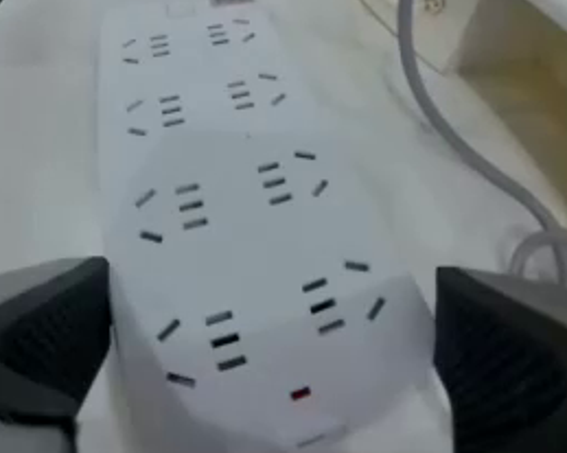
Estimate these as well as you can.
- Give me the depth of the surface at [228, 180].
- ~10.8 cm
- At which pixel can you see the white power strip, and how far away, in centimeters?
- [224, 198], 10.7 cm
